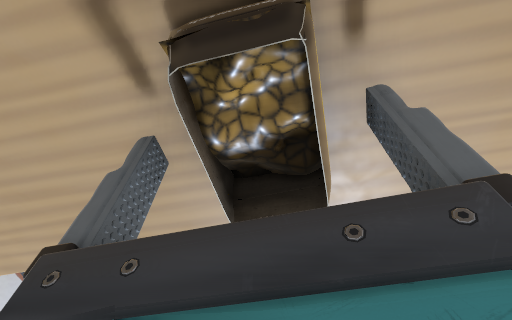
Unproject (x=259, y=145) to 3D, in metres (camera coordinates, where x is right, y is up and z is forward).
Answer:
(0.002, 0.009, 0.175)

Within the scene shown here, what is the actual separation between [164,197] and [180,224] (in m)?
0.03

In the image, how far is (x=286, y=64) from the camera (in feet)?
0.47

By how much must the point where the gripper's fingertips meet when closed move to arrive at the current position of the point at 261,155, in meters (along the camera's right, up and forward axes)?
(0.002, -0.014, 0.031)

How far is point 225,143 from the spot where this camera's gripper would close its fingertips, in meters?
0.03

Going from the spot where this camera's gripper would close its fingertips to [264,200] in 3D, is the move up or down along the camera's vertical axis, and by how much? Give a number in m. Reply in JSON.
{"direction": "down", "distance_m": 0.043}

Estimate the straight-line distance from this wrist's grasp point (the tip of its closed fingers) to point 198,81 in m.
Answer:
0.04

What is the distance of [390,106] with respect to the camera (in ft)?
0.39

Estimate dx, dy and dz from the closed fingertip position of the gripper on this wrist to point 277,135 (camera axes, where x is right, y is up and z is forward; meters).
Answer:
(0.012, -0.002, 0.022)

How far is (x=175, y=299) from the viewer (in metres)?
0.06

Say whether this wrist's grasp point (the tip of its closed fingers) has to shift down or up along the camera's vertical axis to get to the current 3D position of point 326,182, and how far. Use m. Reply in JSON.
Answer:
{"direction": "down", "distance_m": 0.028}

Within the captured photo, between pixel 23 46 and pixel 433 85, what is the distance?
0.781ft

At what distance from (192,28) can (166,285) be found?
112mm

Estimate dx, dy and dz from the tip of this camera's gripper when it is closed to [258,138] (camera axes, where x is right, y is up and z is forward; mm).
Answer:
(0, -4, 20)

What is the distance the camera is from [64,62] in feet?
0.54

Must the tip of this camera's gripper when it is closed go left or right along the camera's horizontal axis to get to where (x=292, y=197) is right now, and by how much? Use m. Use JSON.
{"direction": "right", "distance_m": 0.022}

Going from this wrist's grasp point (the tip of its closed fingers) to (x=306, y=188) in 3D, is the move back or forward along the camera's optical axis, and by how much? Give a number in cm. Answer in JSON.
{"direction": "forward", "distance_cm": 3.4}

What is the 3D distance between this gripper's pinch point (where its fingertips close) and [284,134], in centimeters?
2.7

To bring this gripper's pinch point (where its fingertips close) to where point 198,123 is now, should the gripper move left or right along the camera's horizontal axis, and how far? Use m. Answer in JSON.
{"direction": "left", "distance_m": 0.034}

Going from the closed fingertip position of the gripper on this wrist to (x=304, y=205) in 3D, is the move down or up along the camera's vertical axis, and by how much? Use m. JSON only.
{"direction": "down", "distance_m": 0.044}
